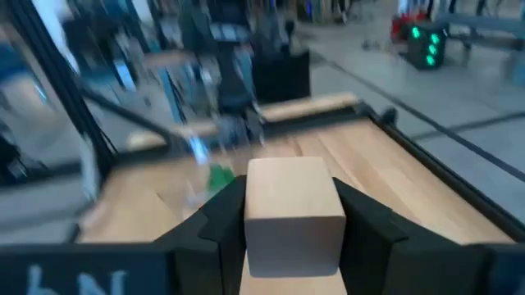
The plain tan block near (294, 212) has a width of 3.0 centimeters.
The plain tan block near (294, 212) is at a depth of 7.9 centimeters.
